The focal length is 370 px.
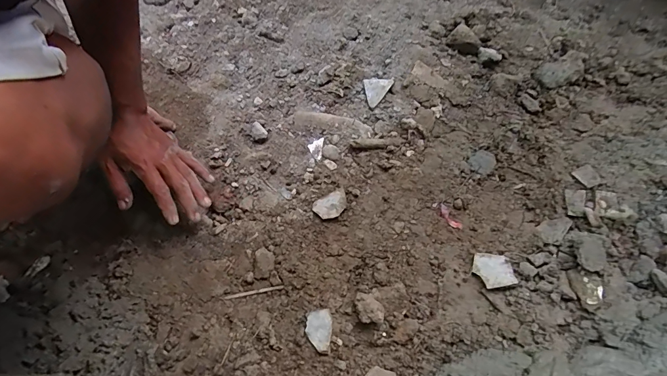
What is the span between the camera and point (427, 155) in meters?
0.594

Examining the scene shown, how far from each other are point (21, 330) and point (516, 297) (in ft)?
2.142

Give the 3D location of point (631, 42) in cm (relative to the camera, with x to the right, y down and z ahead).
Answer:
(59.3, -28.9, 73.5)

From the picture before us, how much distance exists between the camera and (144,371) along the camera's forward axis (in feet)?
1.547

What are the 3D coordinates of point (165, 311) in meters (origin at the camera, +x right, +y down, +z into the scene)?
(-0.229, 0.168, 0.504)

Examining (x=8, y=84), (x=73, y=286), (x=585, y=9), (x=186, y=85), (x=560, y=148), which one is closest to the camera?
(x=8, y=84)

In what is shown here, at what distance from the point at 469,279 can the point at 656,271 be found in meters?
0.259

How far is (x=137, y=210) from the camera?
0.562 m

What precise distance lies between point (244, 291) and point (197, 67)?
0.440 m

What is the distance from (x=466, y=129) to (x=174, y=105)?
518 mm

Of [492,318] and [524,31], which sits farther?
[524,31]

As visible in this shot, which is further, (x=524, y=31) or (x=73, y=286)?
(x=524, y=31)

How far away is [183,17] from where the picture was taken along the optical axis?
29.51 inches

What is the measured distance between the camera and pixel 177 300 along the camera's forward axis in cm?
51.1

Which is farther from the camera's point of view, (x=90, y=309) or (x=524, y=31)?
(x=524, y=31)

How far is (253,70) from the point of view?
2.281 feet

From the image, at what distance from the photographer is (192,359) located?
487 mm

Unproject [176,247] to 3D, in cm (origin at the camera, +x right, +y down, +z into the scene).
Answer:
(-23.3, 8.8, 54.8)

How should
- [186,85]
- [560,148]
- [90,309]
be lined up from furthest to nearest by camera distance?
[186,85]
[560,148]
[90,309]

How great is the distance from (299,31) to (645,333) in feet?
2.351

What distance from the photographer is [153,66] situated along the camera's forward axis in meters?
0.694

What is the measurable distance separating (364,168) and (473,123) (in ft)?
0.687

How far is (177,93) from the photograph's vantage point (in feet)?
2.230
